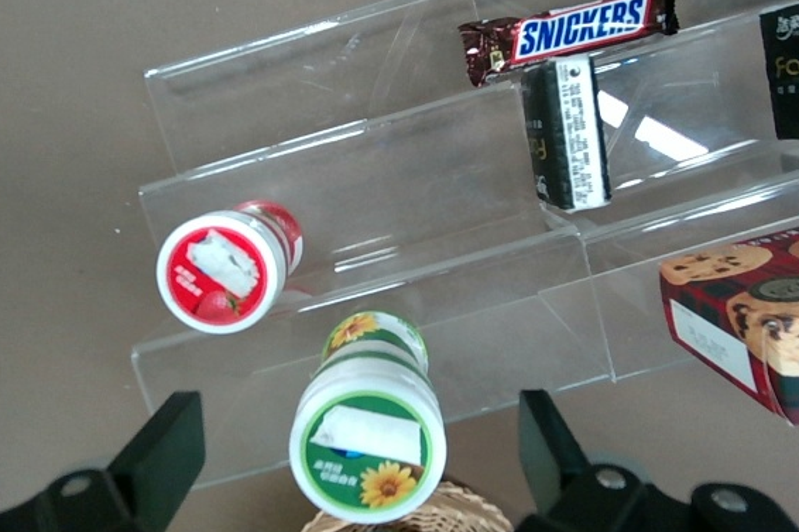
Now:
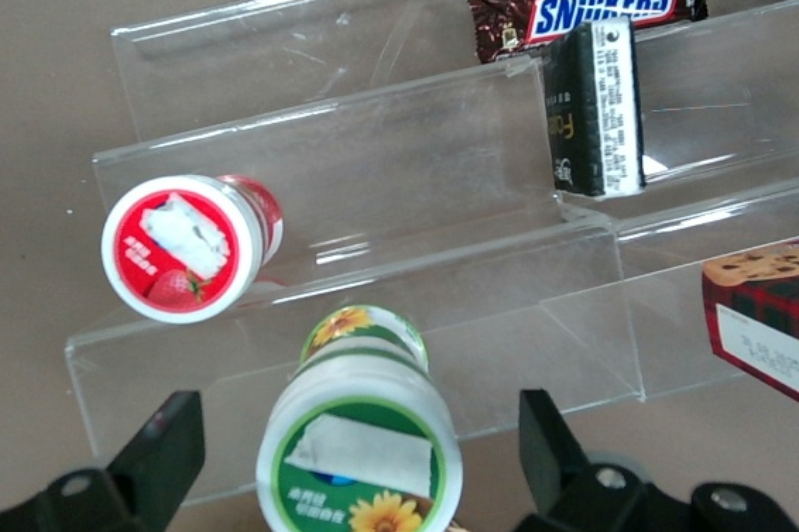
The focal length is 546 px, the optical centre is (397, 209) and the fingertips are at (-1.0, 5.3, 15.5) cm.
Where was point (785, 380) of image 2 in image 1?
[719, 363]
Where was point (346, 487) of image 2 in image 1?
[357, 459]
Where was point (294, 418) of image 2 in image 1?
[315, 408]
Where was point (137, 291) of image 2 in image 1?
[187, 309]
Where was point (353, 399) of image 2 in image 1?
[359, 393]
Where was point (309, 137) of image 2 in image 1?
[321, 164]
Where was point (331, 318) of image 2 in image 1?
[345, 323]
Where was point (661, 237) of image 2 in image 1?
[625, 241]
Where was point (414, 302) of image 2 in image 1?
[416, 305]
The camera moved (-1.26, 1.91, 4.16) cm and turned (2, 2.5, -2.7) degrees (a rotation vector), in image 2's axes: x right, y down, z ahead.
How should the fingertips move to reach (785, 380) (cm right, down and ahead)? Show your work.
Same point in image 1: (719, 363)
Lens distortion: small
With the camera's turn undone = (719, 363) rotated by (-2, -2.5, 2.7) degrees = (683, 394)
Disparity in x = 683 - 785 = -102 px
Pixels from centre = 683 - 397 = 286 px
Depth = (focal length × move right - pixels from centre × move ahead) / disparity = (546 × (-1.26) - 286 × 4.16) / (-102) = (-687.96 - 1189.76) / (-102) = -1877.72 / (-102) = 18.4 cm
Right of the camera ≈ 13.3 cm
Down from the camera ≈ 5.8 cm
From the fingertips = (right, down, depth) - fingertips = (13.3, 5.8, 18.4) - (-1.0, 5.3, 15.5) = (14.3, 0.5, 2.9) cm
If I closed now, would that point be between the fingertips? no
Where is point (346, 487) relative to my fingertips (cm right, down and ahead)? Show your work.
Same point in image 1: (357, 459)
Lens distortion: small
With the camera's turn undone = (357, 459) rotated by (-2, -2.5, 2.7) degrees = (320, 481)
Disparity in x = 320 - 346 = -26 px
Pixels from centre = 320 - 397 = -77 px
Depth = (focal length × move right - pixels from centre × move ahead) / disparity = (546 × (-1.26) - (-77) × 4.16) / (-26) = (-687.96 - (-320.32)) / (-26) = -367.64 / (-26) = 14.1 cm
Right of the camera = (x - centre x) × depth / focal length = (346 - 397) × 14.1 / 546 = -1.3 cm
Down from the camera = (y - centre y) × depth / focal length = (487 - 209) × 14.1 / 546 = 7.2 cm
From the fingertips = (right, down, depth) - fingertips = (-1.3, 7.2, 14.1) - (-1.0, 5.3, 15.5) = (-0.3, 1.9, -1.4) cm
If I closed now, would that point be between the fingertips? maybe
